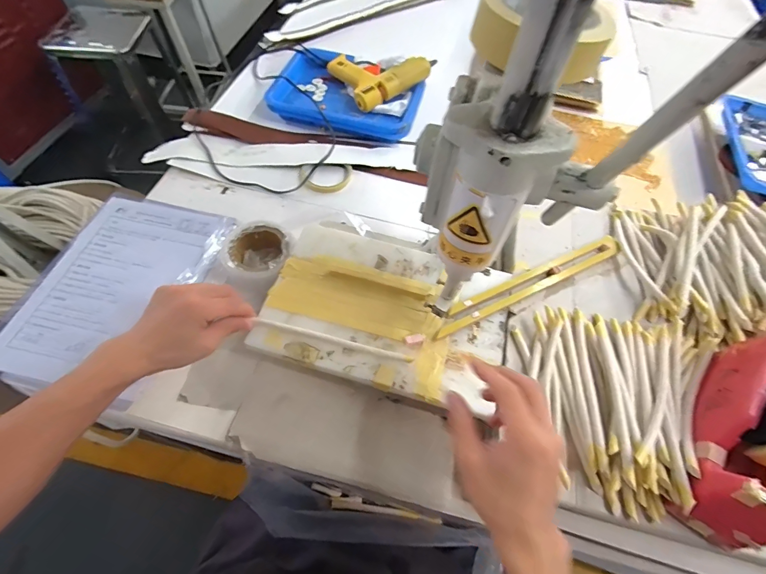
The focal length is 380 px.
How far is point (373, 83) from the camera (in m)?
0.767
